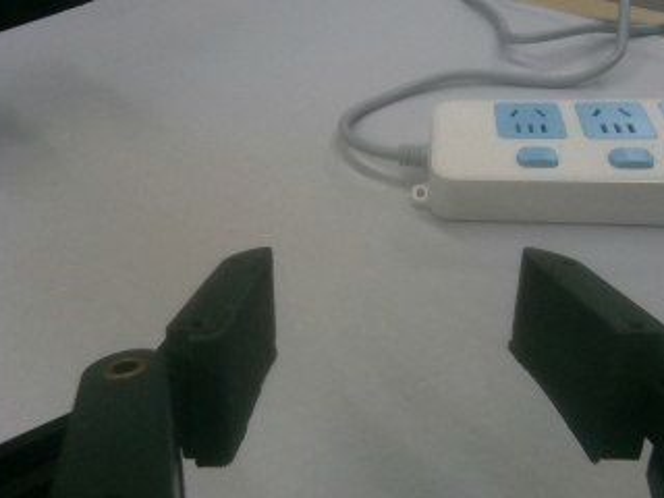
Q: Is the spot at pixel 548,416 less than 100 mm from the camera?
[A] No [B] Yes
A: [A]
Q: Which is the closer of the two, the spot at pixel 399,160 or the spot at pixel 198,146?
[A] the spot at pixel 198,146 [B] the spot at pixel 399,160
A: [B]
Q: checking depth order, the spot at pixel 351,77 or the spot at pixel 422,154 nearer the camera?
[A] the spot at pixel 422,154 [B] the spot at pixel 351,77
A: [A]
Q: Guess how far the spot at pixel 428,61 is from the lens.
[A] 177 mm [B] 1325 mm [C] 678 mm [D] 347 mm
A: [D]
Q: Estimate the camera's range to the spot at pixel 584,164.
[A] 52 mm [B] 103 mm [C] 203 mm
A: [C]
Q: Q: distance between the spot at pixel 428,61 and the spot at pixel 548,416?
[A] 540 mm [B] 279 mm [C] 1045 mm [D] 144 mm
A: [B]
